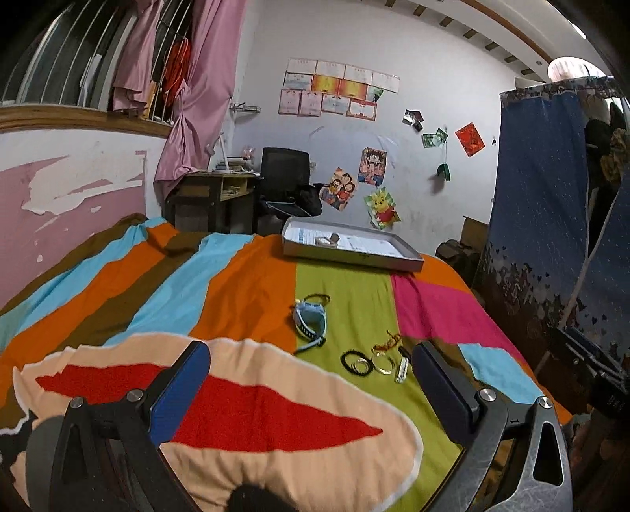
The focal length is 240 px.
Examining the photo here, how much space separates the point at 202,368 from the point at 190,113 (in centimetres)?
172.3

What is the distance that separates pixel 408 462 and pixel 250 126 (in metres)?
2.59

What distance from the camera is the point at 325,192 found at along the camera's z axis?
2296 millimetres

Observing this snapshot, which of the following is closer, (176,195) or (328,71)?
(176,195)

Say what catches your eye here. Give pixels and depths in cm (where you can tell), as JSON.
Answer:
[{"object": "black ring band", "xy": [356, 360]}, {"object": "light-blue watch", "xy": [310, 320], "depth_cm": 43.3}, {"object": "red-orange cord", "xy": [388, 340]}, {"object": "grey tray", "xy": [350, 258], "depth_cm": 54.2}, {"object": "clear bangle", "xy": [382, 361]}, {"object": "blue curtain", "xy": [552, 220]}]

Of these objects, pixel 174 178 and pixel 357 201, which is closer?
pixel 174 178

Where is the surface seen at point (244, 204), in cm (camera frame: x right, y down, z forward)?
(-68.1, -70.8, 233.6)

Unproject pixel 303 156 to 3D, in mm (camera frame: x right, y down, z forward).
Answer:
(-74, -1103, 2088)

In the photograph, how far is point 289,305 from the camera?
1.497 feet

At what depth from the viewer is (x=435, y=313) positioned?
1.595 feet

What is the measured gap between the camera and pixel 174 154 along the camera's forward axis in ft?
3.53

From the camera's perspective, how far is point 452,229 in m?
2.39

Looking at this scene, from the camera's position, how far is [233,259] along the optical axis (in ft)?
1.92

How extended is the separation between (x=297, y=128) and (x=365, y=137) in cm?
67.1

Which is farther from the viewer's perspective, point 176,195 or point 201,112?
point 201,112

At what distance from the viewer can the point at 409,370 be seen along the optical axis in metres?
0.38

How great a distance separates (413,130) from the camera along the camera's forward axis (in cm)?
201.6

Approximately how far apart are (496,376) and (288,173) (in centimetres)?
207.9
